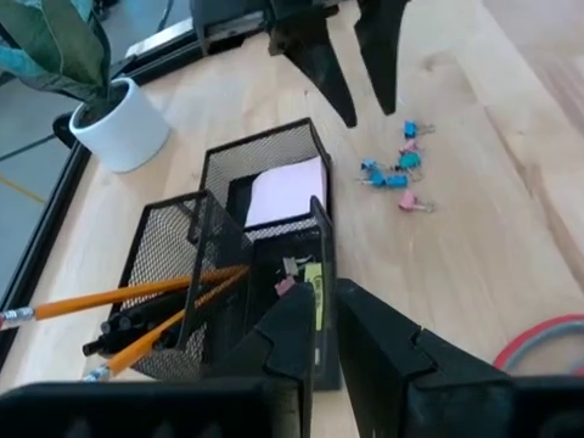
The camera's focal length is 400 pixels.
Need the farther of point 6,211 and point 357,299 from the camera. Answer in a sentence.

Between point 6,211 and point 357,299, the one lying at greater depth is point 6,211.

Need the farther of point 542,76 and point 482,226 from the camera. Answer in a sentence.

Between point 542,76 and point 482,226, the one lying at greater depth is point 542,76.

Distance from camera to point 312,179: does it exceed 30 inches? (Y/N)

N

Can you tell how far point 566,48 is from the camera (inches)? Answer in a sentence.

Point 566,48 lies at roughly 13.2 inches from the camera.

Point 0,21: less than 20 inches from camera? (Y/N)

Y

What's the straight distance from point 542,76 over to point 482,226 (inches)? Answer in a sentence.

The direct distance between point 542,76 and point 482,226 works out to 6.1 inches.

